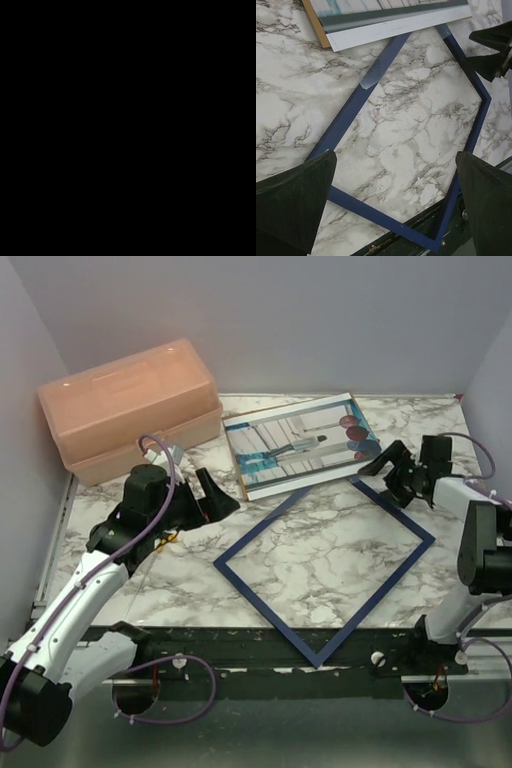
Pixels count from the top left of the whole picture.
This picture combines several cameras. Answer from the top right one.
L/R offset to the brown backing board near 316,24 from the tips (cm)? 12 centimeters left
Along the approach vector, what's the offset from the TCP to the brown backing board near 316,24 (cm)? 22 centimeters
